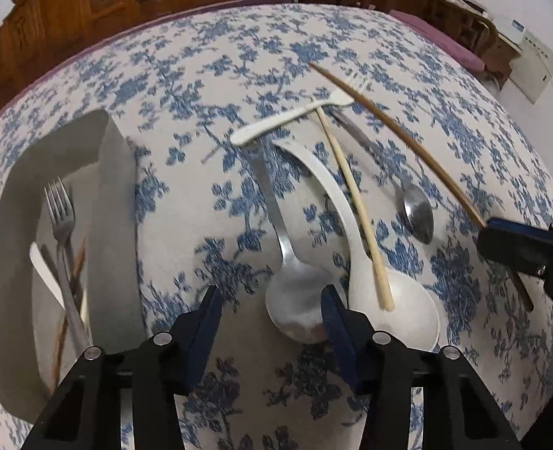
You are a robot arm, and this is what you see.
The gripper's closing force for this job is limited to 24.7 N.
**How far back from the lens is pixel column 327, row 381?**
Approximately 116 mm.

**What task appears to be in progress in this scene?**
Sorting utensils, apparently into a container

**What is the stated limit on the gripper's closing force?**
24.7 N

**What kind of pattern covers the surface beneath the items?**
A blue and white floral pattern

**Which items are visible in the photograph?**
Spoons, forks, thin wooden sticks, a grey bin, black gripper fingers

**Give me the direct distance from pixel column 327, row 381 to the metal spoon located at column 292, row 297.**
Approximately 54 mm.

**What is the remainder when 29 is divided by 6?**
The remainder is 5, because 6 multiplied by 4 is 24.

